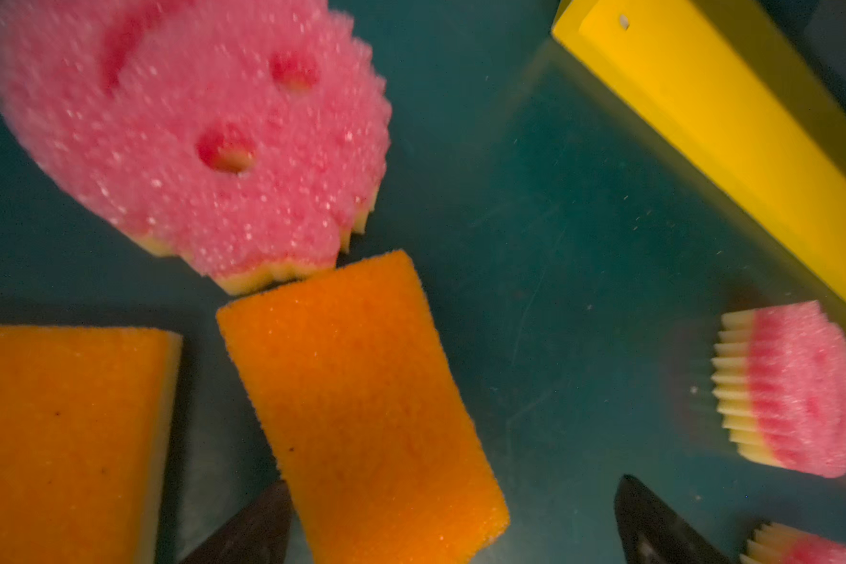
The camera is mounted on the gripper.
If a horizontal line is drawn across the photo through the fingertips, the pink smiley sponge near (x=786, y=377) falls above it.
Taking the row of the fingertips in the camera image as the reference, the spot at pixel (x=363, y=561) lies below it.
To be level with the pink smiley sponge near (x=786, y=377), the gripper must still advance 9 centimetres.
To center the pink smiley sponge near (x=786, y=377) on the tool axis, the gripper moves 20 centimetres to the right and 3 centimetres down.
